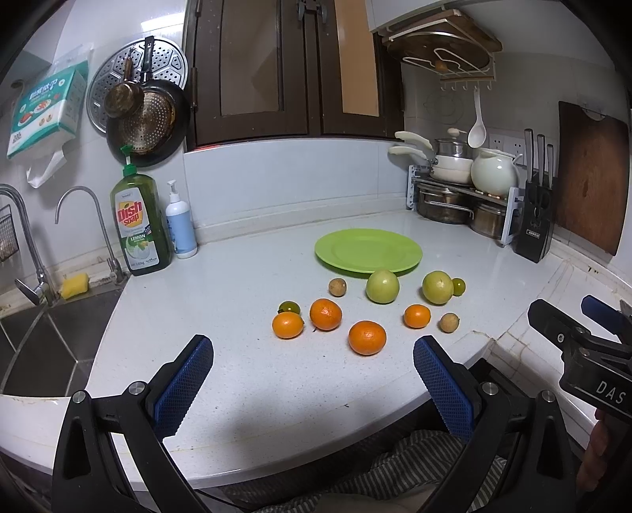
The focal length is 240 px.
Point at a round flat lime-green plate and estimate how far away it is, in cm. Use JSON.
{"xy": [368, 249], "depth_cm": 51.1}
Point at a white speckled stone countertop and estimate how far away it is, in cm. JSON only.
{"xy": [245, 284], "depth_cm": 41.2}
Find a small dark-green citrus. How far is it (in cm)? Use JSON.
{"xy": [458, 286], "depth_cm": 34.2}
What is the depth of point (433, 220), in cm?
72.5
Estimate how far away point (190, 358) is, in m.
0.084
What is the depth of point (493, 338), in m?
0.255
